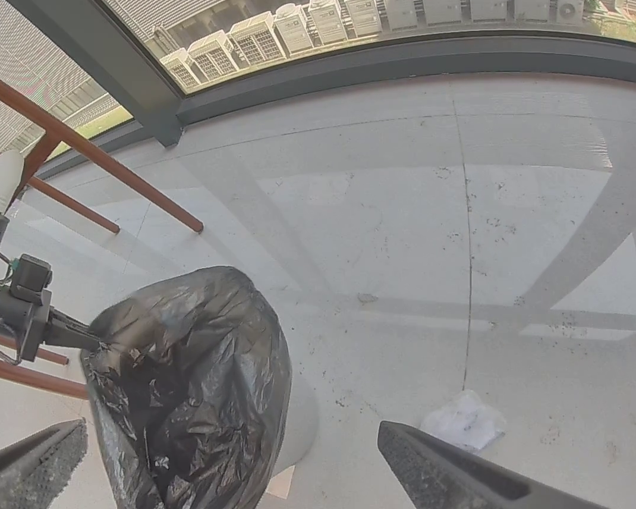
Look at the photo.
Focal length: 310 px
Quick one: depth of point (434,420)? 39.6 centimetres
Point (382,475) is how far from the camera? 38.6 centimetres
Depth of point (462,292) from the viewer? 46.6 centimetres
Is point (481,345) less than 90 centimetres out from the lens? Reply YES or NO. YES
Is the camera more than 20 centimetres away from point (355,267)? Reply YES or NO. YES
